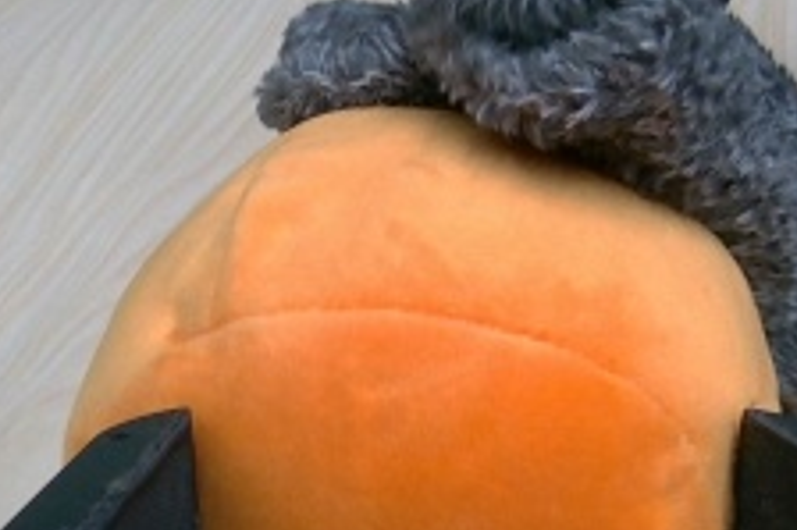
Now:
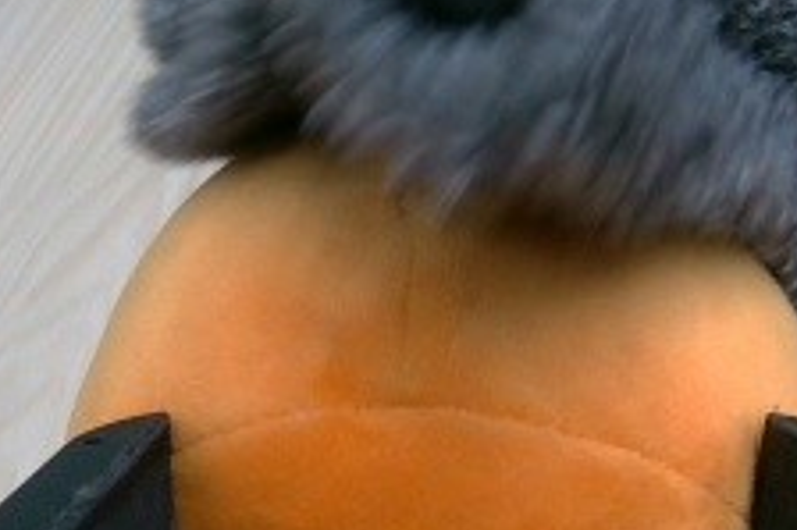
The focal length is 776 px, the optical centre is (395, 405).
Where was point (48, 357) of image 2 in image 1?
hidden
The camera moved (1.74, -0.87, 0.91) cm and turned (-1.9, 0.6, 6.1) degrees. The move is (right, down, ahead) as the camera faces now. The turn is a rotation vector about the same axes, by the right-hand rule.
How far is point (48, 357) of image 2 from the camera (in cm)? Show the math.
Match in image 1: hidden, so can't triangulate
Estimated depth ≈ 23.3 cm
